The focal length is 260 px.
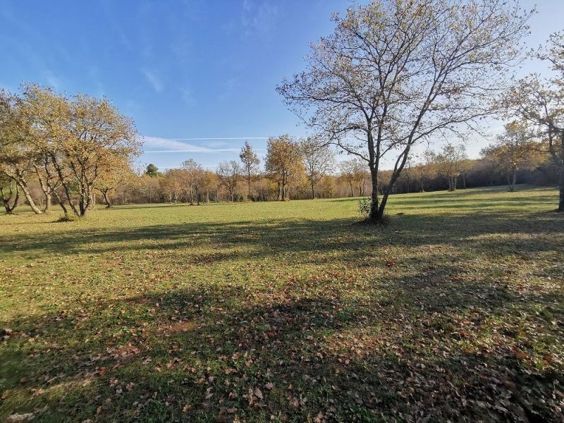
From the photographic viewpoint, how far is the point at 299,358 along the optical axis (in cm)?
451

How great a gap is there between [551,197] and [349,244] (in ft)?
117

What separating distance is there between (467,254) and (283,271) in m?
7.33

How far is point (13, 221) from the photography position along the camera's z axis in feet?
82.2

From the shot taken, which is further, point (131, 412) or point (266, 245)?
point (266, 245)

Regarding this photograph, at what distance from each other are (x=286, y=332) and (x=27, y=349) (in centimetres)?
478

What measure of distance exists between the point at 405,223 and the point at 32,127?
30275 millimetres

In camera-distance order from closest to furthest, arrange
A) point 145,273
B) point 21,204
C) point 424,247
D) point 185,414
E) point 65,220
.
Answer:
point 185,414 < point 145,273 < point 424,247 < point 65,220 < point 21,204

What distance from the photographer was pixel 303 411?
3.46m

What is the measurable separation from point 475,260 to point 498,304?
3809mm

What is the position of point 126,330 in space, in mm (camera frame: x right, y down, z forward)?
(-3209, 2467, 5465)

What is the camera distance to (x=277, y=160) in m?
59.3

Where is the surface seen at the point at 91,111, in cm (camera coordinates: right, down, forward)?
(-1698, -888, 2358)

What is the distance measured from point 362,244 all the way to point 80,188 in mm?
26778

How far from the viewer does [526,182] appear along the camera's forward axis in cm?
6712

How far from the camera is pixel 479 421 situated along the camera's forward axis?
10.8ft

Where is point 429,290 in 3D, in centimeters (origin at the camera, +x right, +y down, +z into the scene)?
(402, 214, 720)

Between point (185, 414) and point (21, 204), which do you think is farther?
point (21, 204)

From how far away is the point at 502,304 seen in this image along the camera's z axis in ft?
20.5

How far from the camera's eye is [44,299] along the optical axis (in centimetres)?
704

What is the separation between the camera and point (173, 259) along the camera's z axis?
36.2 ft

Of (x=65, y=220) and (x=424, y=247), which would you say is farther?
(x=65, y=220)

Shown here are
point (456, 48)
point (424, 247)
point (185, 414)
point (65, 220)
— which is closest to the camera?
point (185, 414)
